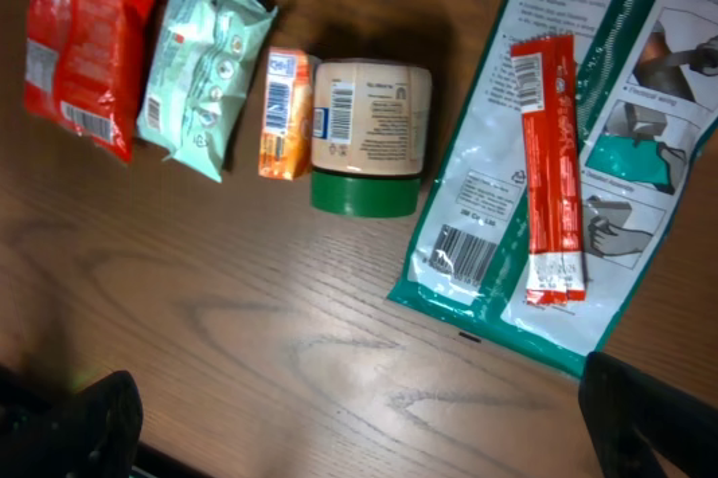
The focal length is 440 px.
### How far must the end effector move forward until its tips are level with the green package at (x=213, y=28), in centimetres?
The green package at (x=213, y=28) is 24.2 centimetres ahead.

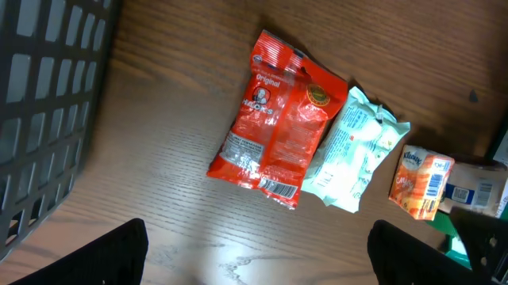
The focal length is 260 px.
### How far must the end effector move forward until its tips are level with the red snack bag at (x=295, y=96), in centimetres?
The red snack bag at (x=295, y=96) is 18.3 centimetres ahead.

